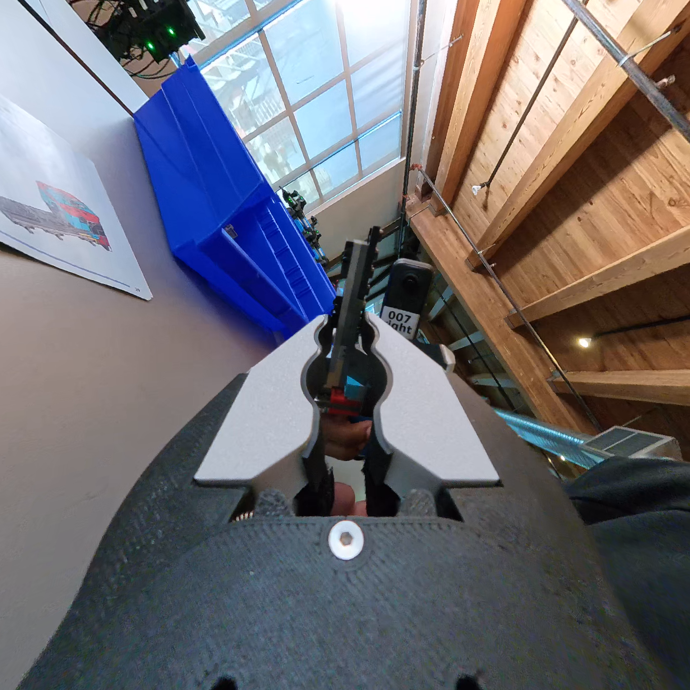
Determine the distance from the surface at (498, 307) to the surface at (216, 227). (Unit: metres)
5.44 m
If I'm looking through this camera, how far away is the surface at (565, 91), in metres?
2.47 m
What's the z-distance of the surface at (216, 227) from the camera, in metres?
0.24 m
